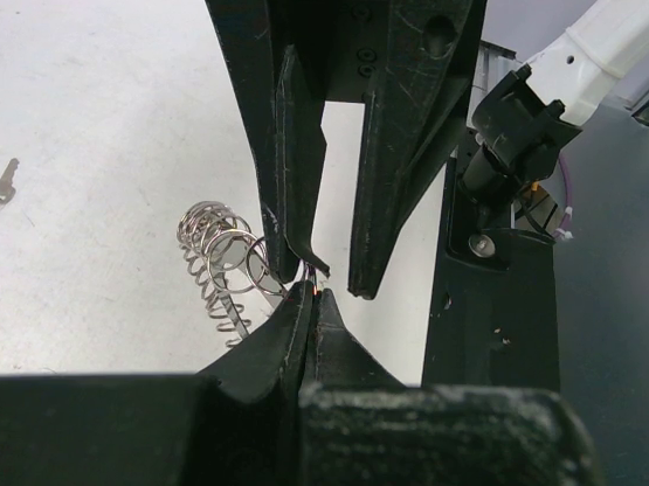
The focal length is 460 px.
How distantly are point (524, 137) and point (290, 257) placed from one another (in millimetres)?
341

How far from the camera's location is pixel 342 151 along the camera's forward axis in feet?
1.740

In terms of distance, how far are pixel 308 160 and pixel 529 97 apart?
0.337m

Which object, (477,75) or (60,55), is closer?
(60,55)

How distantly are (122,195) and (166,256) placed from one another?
8.2cm

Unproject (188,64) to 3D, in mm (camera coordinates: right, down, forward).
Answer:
(-165, -217, 560)

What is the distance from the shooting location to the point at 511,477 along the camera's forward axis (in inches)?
1.16

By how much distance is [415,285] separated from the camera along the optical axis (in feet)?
1.492

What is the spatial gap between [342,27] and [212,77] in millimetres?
468

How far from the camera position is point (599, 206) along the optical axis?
0.564m

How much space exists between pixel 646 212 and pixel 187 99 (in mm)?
582

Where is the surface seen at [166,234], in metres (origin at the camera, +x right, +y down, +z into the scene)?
(-0.148, -0.008, 0.432)

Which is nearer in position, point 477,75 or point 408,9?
point 408,9

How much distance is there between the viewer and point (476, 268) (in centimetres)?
47.9

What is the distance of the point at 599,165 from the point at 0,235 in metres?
0.690

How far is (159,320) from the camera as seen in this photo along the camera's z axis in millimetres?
388

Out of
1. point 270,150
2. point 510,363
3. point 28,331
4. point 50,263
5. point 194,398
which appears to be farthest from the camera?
point 510,363

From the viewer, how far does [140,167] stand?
18.39 inches

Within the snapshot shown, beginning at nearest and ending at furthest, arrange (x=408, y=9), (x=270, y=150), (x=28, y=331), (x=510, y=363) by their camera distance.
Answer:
(x=408, y=9) < (x=270, y=150) < (x=28, y=331) < (x=510, y=363)

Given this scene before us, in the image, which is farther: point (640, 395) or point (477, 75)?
point (477, 75)

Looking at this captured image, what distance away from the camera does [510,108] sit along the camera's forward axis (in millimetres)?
420

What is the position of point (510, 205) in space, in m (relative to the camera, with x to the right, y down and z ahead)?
(0.210, -0.043, 0.517)

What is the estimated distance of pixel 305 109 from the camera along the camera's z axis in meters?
0.143
